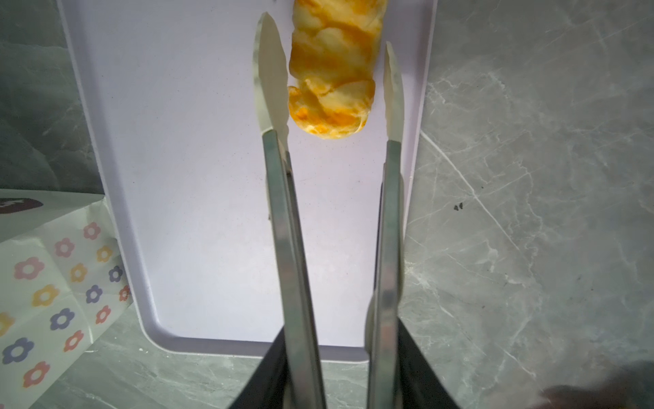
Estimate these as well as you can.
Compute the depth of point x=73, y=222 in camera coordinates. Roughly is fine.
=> 19 cm
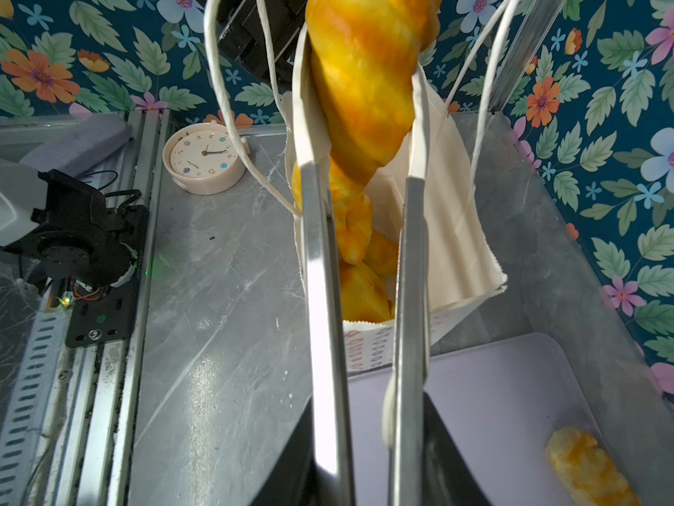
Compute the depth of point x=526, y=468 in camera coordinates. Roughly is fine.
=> 34 cm
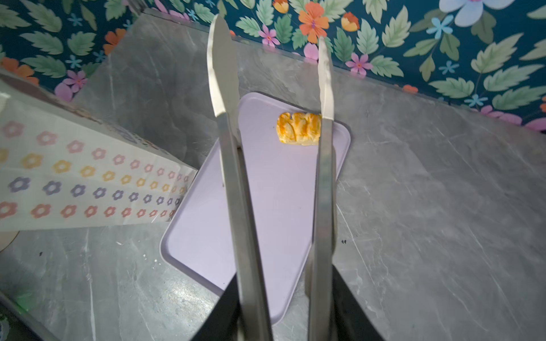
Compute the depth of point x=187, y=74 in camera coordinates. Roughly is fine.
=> 51 cm
